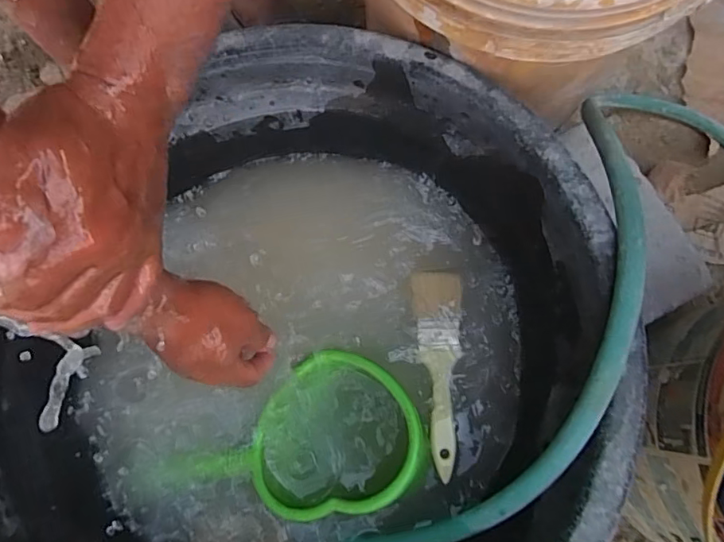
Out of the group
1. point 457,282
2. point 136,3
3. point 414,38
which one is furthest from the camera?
point 457,282

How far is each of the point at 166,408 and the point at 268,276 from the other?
0.155 m

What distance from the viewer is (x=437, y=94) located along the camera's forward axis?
44.7cm

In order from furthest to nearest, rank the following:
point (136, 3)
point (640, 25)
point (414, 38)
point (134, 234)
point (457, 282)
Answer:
point (457, 282), point (414, 38), point (640, 25), point (134, 234), point (136, 3)

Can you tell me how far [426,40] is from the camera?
1.459ft

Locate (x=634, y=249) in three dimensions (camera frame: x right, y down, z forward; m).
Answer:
(0.193, -0.015, 0.375)

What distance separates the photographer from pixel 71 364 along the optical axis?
33.9 centimetres

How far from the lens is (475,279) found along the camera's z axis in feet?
1.725

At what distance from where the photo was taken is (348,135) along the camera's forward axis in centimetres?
54.3

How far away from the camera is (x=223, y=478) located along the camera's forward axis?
0.477 meters

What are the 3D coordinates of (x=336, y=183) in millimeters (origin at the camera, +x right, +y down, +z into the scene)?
(-27, -93, 559)

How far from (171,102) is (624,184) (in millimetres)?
336

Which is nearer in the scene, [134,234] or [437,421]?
[134,234]

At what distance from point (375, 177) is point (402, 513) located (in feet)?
1.073

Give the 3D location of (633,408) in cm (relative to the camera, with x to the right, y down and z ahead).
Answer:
(18.7, 9.4, 36.3)

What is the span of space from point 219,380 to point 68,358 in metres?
0.115

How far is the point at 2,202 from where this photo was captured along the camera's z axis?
232mm

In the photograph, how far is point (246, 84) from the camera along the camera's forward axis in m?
0.480

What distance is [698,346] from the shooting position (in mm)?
448

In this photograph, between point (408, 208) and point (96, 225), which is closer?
point (96, 225)

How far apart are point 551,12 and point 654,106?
444mm

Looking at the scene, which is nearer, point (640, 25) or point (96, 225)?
point (96, 225)

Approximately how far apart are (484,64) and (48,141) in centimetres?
33.3
